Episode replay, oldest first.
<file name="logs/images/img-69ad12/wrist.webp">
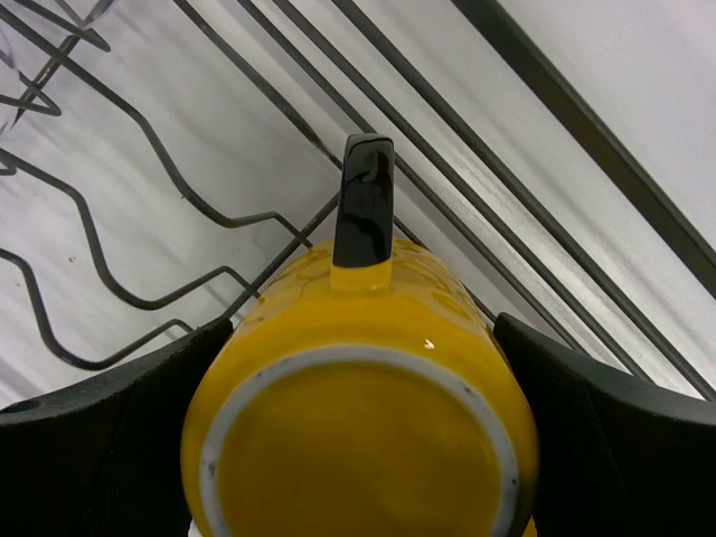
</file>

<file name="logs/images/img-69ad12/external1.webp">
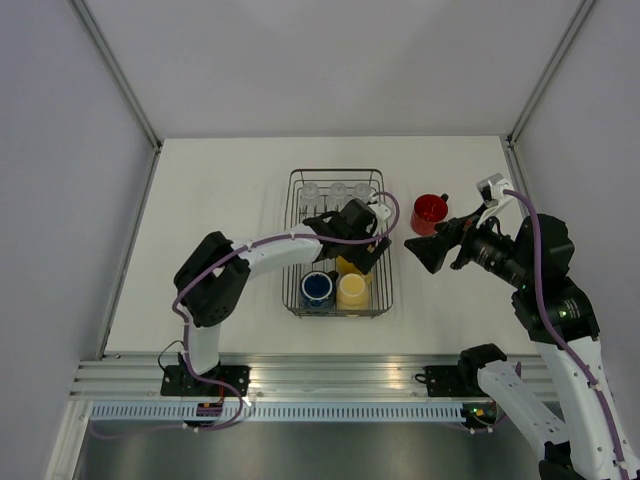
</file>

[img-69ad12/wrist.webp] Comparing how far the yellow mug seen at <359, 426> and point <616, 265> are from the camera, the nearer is the yellow mug seen at <359, 426>.
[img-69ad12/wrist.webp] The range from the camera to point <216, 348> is 13.5 centimetres.
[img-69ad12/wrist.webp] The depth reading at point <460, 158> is 18.4 centimetres.
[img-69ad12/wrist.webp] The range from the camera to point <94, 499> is 7.6 centimetres.
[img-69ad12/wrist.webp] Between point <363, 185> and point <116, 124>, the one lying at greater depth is point <116, 124>.
